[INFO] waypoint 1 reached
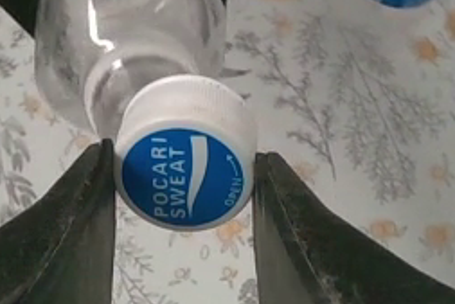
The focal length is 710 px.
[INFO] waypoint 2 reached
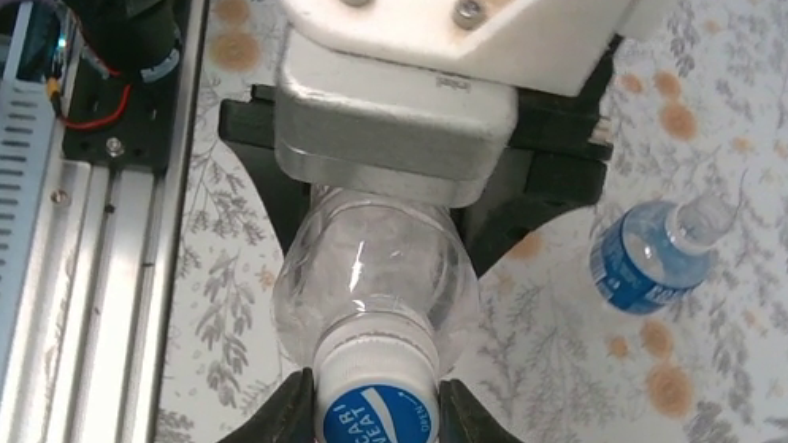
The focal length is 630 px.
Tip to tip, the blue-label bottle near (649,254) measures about nine centimetres.
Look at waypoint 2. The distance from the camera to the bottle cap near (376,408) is fourteen centimetres.
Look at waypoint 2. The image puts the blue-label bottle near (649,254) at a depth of thirty-eight centimetres.
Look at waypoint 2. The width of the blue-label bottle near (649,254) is six centimetres.
